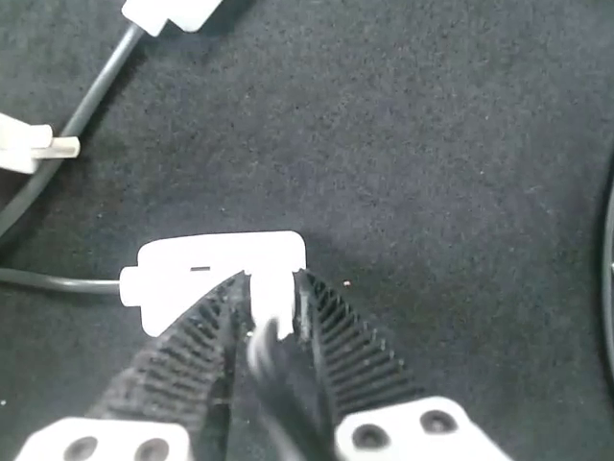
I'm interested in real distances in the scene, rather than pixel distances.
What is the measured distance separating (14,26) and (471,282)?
16.3 cm

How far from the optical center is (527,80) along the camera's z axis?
0.137 meters

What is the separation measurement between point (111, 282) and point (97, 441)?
0.075 metres

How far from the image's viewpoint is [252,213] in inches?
5.48

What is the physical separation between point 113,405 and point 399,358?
0.057 metres

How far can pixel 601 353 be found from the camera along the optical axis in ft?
0.484

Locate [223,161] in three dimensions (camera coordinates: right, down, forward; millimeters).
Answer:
(-25, -20, 137)

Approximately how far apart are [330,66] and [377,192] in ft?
0.137

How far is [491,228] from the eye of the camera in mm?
142

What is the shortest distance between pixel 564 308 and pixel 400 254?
0.191 ft

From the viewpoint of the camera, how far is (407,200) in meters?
0.140

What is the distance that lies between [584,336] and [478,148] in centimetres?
7.3

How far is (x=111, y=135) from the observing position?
13.6cm

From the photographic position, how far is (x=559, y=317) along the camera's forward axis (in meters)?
0.146

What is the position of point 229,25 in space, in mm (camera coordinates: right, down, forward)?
(-22, -60, 133)

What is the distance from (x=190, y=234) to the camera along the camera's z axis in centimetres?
14.0

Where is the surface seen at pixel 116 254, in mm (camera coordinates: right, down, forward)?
(-59, 10, 140)

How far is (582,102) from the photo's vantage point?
0.452 ft
